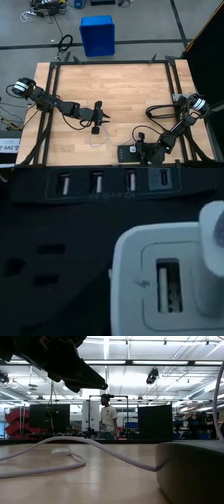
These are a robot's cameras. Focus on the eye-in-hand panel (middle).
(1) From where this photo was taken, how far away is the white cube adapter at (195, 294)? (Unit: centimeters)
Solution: 7.7 cm
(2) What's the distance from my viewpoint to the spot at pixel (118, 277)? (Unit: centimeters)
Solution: 8.2 cm
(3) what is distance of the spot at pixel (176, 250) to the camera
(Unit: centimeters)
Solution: 8.3 cm
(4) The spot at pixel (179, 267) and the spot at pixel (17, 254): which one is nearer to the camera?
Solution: the spot at pixel (179, 267)
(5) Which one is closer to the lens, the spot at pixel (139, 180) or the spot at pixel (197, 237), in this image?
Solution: the spot at pixel (197, 237)
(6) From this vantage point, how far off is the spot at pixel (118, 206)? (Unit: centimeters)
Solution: 15.0 cm
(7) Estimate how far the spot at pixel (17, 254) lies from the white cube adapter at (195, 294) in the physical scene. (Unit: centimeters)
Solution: 8.6 cm
